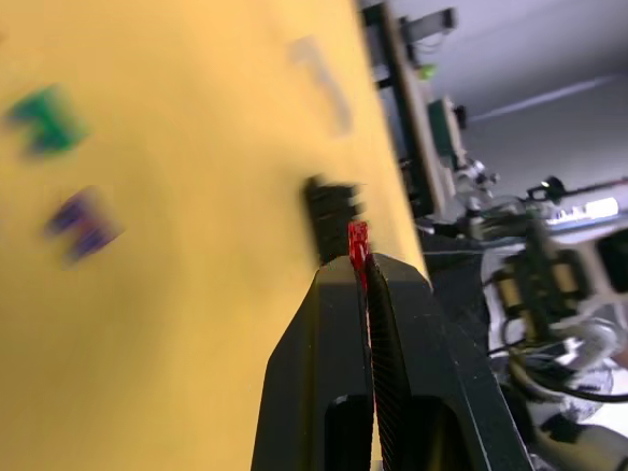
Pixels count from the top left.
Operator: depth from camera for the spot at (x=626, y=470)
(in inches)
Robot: That's 14.9 inches.
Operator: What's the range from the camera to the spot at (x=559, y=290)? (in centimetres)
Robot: Roughly 29.3 centimetres from the viewpoint.
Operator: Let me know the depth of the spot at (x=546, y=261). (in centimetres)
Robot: It's 29.9 centimetres away.
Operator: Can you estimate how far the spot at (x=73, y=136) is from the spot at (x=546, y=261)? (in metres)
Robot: About 0.298 metres, straight-line.
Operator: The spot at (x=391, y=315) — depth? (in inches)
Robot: I'd estimate 2.8 inches.
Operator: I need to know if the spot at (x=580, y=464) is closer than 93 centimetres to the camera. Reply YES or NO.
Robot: YES
